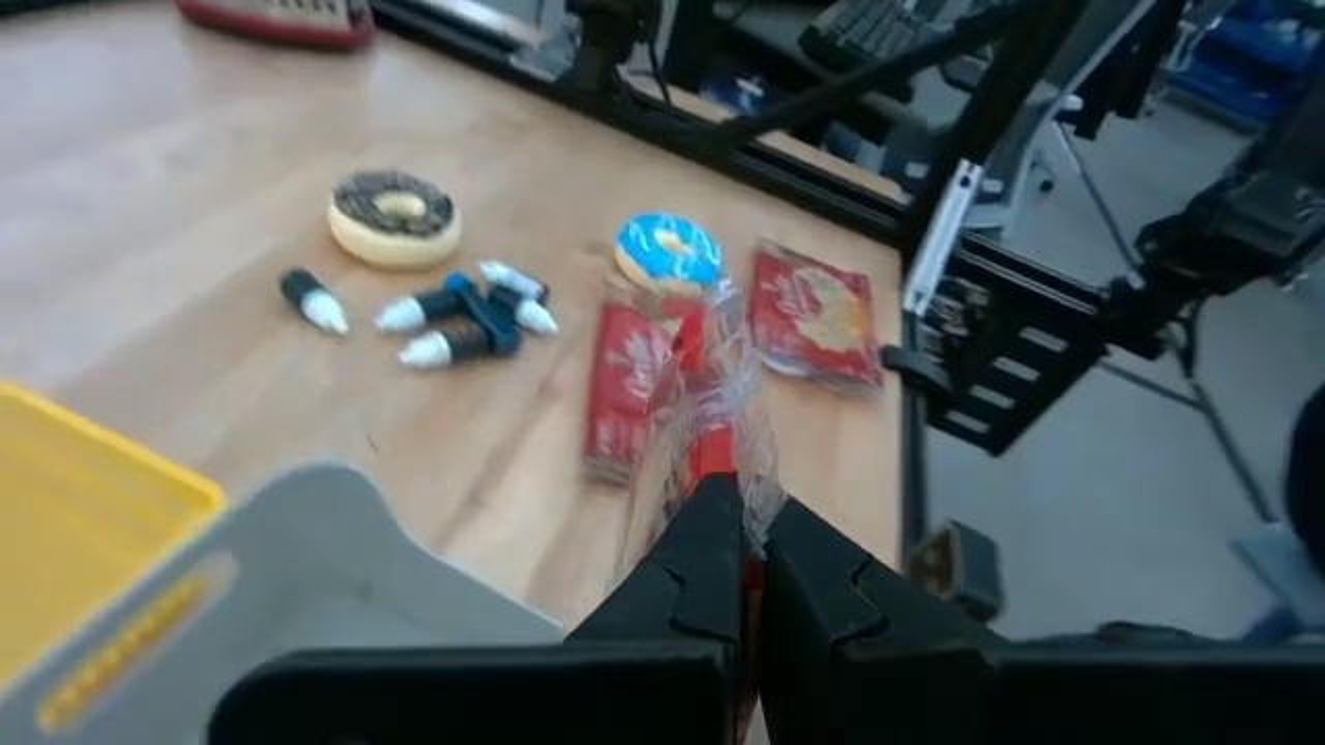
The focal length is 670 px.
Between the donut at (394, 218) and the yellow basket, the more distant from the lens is the donut.
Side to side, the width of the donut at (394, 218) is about 80mm.
